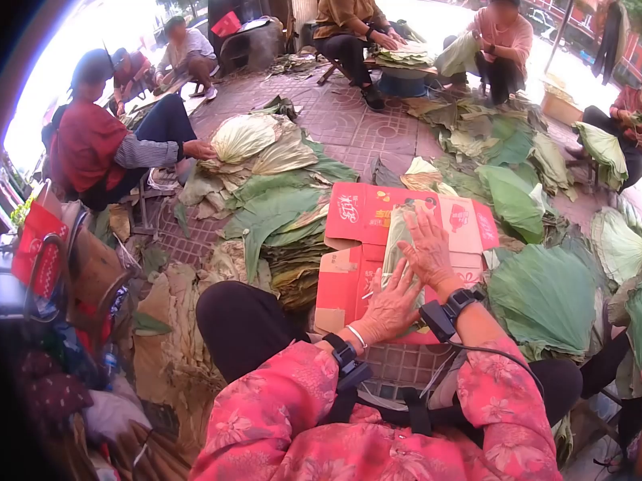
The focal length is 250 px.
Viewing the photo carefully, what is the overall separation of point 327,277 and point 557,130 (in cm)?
199.9

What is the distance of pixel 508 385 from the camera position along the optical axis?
8.00 inches

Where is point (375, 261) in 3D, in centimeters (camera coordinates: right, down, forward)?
(11.9, 4.6, 52.8)

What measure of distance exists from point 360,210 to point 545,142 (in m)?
1.208

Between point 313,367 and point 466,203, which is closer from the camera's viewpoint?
point 313,367

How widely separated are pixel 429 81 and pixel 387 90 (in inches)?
11.34

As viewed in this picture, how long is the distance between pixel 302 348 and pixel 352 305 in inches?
7.27

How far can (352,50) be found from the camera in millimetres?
930

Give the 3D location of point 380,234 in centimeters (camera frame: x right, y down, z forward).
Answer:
(13.4, -1.3, 54.7)

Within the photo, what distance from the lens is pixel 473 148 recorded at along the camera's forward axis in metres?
0.918

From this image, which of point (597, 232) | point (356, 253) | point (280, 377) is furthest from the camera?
point (597, 232)

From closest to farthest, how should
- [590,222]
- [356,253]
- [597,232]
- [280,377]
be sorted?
1. [280,377]
2. [356,253]
3. [597,232]
4. [590,222]

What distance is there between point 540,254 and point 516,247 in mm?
140

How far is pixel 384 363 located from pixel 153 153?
1.084 m

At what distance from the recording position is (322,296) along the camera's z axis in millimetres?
526

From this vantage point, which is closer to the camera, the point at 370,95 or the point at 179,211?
the point at 179,211

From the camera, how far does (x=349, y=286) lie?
1.690 ft

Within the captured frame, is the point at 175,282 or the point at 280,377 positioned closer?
the point at 280,377

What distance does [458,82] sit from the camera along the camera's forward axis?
47.58 inches

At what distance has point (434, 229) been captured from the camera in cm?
44.0

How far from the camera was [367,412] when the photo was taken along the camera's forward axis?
0.306 m

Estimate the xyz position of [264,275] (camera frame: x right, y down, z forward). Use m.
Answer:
(-0.162, 0.098, 0.684)

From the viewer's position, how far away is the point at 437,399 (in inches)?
20.13
